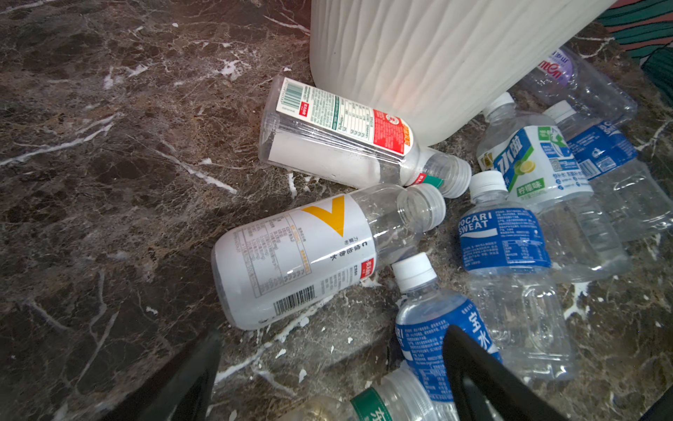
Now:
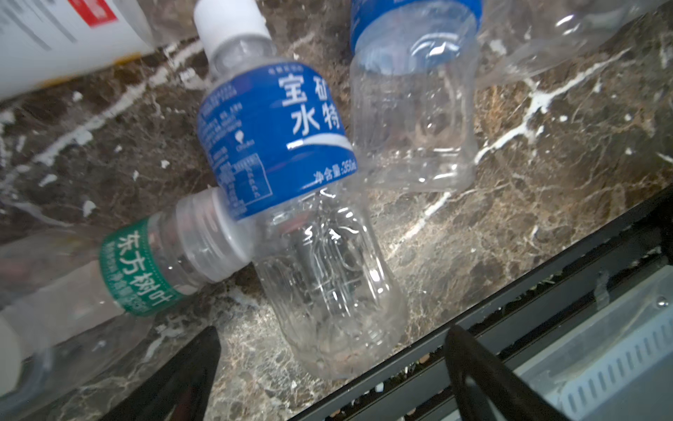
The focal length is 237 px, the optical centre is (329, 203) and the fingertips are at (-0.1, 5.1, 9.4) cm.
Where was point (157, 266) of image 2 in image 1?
out of view
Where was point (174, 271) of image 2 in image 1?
out of view
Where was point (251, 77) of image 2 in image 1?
[454, 315]
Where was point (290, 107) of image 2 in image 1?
[476, 333]
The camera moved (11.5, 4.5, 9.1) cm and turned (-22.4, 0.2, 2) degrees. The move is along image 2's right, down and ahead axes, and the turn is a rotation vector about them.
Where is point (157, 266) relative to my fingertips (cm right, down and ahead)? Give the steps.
In image 1: out of view, so can't triangulate
Depth by eye ≈ 9.4 cm
Right of the camera = (x - centre x) × depth / focal length = (157 - 329) × 9.4 / 237 = -6.8 cm
Down from the camera = (y - centre y) × depth / focal length = (266 - 203) × 9.4 / 237 = 2.5 cm
Offset = (right, down, depth) - fingertips = (-6.8, 2.5, 9.4) - (-0.1, 5.1, 9.4) = (-6.7, -2.6, 0.0) cm
Would the fingertips close on that exact spot? no
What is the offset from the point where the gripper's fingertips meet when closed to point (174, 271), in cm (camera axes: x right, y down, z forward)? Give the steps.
In image 1: out of view, so can't triangulate
Depth by eye ≈ 9.7 cm
Right of the camera ≈ -6.4 cm
Down from the camera ≈ 2.6 cm
Offset = (right, down, depth) - fingertips = (-6.4, 2.6, 9.7) - (-0.1, 5.1, 9.4) = (-6.3, -2.5, 0.3) cm
Would the fingertips close on that exact spot? no
